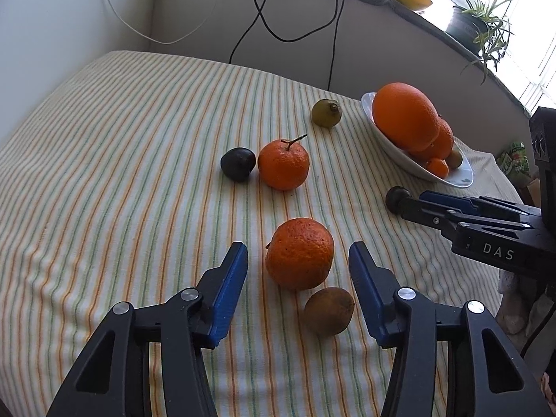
[request] How far does the stemmed mandarin lie from the point of view of this shot in cm? A rough figure will do.
[reply] Roughly 16 cm from the viewpoint.
[request] Is the stemmed mandarin more than 2 cm wide, edge to edge? Write 1 for yes and 0 for no.
[reply] 1
[request] what is distance of the potted plant to the camera
Use cm. A rough figure will do.
[reply] The potted plant sits about 37 cm away.
[request] The small brown fruit at column 329, row 311 or the green fruit at column 326, row 113, farther from camera?
[reply] The green fruit is the farther one.
[request] Is the green fruit at column 326, row 113's width under 1.8 cm? Write 1 for yes and 0 for no.
[reply] 0
